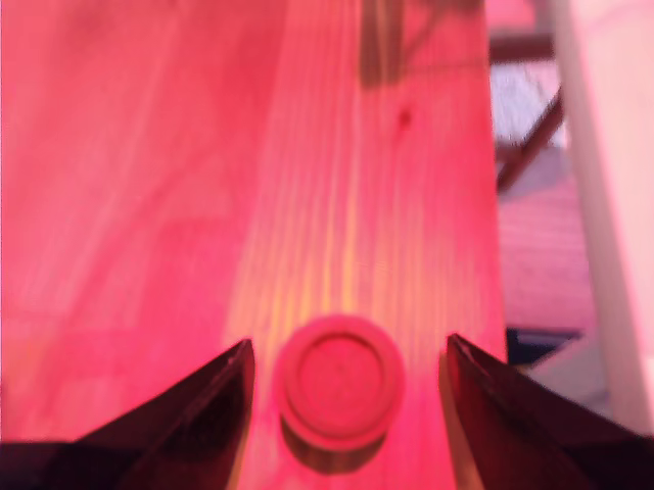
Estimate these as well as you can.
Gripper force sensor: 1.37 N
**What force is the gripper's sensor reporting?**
The gripper's force sensor reads 1.37 N.

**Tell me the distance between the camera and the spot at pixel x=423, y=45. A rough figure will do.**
19 cm.

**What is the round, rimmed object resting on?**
A wooden surface

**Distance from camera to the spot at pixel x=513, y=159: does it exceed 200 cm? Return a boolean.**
False

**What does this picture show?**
Under strong reddish-pink light, a round object with a raised rim sits on a wooden surface between two dark gripper fingers.

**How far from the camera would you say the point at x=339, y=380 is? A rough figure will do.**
11 cm.

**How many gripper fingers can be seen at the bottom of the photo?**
Two

